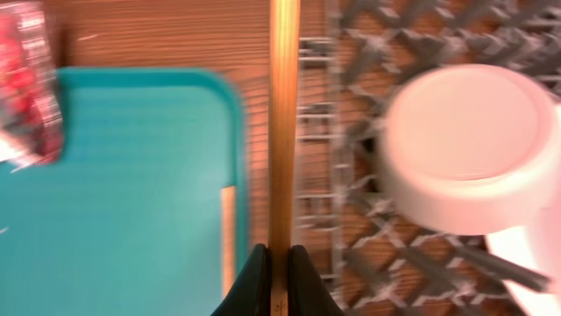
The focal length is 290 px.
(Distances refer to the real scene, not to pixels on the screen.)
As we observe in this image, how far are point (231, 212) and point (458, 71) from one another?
20.6cm

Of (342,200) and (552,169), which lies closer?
(552,169)

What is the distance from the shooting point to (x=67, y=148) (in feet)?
0.857

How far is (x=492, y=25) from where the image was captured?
25.8 cm

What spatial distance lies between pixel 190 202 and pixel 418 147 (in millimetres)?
195

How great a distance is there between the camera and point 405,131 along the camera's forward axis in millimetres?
178

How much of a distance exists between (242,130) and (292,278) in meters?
0.201

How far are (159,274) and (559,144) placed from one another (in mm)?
302

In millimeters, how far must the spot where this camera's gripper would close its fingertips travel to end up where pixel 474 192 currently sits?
119

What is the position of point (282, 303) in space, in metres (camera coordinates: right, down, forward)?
(0.001, 0.043, 0.083)

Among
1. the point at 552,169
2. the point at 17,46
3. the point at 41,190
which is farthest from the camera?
the point at 41,190

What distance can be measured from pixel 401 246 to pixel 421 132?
127 mm

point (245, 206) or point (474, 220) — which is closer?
point (474, 220)

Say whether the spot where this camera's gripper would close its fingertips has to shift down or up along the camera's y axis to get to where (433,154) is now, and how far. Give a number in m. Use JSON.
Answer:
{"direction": "up", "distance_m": 0.037}

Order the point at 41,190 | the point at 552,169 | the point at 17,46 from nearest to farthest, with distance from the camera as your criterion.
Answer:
1. the point at 552,169
2. the point at 17,46
3. the point at 41,190

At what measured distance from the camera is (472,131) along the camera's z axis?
0.532ft

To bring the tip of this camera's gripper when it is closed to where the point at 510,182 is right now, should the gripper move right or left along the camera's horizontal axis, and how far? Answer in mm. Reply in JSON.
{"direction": "right", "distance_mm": 120}

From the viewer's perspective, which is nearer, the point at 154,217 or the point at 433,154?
the point at 433,154

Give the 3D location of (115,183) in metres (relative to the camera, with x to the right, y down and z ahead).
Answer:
(-0.150, 0.025, 0.261)

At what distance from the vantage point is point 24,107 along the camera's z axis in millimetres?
235

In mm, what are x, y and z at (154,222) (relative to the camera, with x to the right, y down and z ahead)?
(-113, 60, 261)

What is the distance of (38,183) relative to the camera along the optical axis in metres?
0.260

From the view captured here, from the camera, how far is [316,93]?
0.849 feet

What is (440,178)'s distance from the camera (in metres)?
0.159

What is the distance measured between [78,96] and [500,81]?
0.333m

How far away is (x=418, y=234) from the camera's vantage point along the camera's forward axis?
0.836 ft

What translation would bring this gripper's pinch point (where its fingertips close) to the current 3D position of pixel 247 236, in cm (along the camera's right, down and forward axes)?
(-2.7, 3.8, 16.4)
